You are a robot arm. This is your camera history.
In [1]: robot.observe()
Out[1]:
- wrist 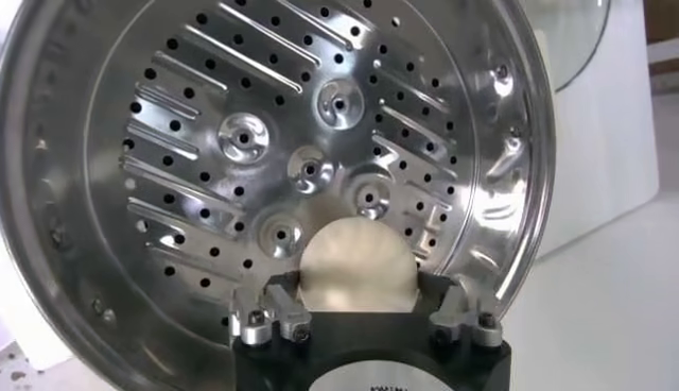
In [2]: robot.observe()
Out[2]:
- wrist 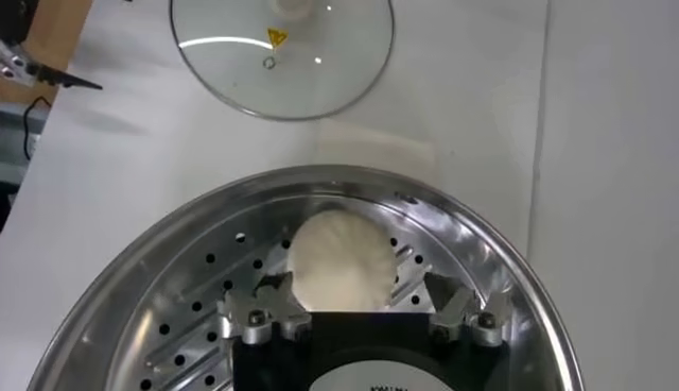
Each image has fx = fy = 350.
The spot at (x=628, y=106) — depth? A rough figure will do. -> 528 millimetres
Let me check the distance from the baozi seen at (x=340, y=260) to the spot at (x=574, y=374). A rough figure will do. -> 154 millimetres
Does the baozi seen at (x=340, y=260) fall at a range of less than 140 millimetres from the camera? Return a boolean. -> false
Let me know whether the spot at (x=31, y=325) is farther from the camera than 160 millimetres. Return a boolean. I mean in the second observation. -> true
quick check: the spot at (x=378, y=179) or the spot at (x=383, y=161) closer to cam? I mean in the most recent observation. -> the spot at (x=378, y=179)
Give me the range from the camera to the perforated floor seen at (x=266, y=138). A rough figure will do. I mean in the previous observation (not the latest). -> 241 millimetres
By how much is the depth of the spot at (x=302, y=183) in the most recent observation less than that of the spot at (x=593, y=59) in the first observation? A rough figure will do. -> 321 millimetres
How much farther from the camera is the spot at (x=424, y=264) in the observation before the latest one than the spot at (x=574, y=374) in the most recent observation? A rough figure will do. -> 89 millimetres
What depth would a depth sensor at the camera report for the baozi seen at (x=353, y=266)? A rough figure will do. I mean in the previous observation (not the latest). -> 221 millimetres
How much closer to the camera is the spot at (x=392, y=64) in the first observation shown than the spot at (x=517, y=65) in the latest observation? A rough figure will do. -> 249 millimetres
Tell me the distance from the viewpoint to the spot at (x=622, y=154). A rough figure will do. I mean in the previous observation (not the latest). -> 565 millimetres
